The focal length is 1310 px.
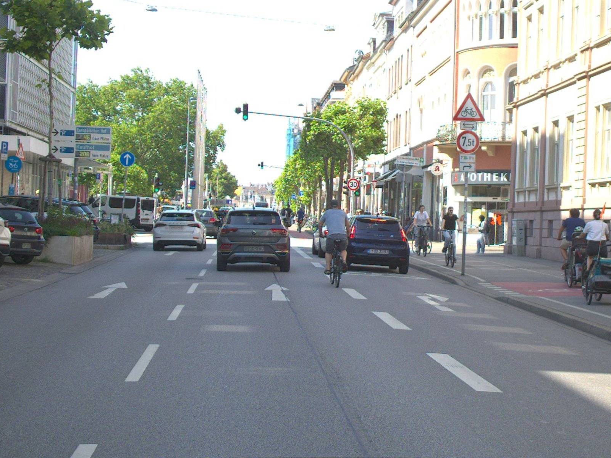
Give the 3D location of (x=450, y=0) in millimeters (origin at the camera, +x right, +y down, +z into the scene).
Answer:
(8001, -12530, 71927)

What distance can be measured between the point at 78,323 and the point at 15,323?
80 centimetres

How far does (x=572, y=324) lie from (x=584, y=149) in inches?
917

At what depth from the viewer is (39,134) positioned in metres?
66.1

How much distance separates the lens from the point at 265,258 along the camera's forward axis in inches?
1213

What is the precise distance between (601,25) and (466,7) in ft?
87.0

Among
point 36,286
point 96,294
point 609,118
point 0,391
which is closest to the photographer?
point 0,391

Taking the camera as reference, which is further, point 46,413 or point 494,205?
point 494,205

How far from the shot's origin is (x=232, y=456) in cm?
806

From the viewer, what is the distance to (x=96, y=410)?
32.6 ft

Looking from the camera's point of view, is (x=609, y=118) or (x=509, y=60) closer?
(x=609, y=118)

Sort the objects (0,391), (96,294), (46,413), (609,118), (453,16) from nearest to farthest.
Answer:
(46,413)
(0,391)
(96,294)
(609,118)
(453,16)

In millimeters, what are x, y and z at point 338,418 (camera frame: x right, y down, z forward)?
(244, 1377, 9545)

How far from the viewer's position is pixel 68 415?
9.72 m

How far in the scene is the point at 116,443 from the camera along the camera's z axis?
8.55 metres

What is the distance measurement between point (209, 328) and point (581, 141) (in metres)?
28.4

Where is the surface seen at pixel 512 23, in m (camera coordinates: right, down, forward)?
(10.06, -9.94, 63.54)

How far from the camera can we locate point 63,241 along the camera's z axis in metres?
33.2

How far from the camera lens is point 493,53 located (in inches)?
2519

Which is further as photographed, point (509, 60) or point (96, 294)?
point (509, 60)

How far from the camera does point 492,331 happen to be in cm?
1807

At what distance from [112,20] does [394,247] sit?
950 cm

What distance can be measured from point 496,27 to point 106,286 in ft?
141
